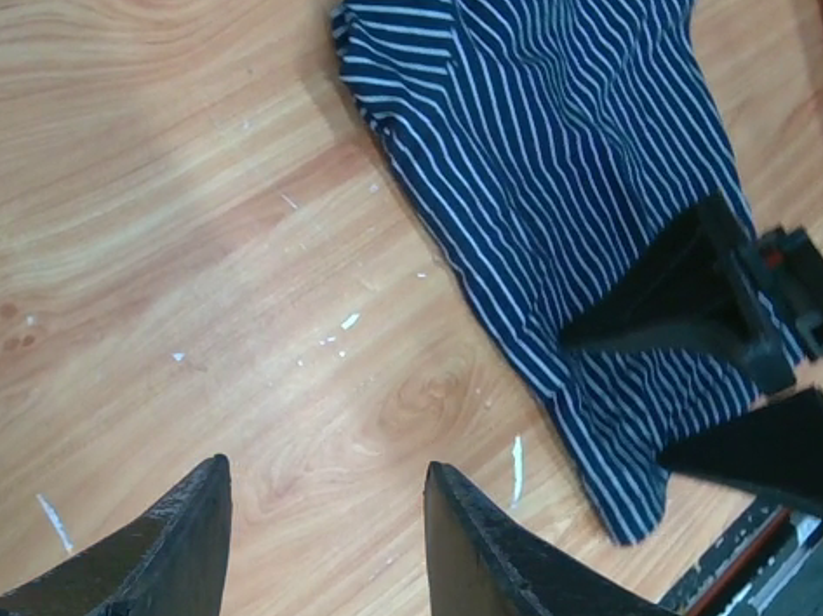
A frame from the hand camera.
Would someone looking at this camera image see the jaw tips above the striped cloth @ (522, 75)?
No.
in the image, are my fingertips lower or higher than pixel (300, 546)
The fingertips are higher in the image.
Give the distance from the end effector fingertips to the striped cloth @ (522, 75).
Distance is 246 mm.
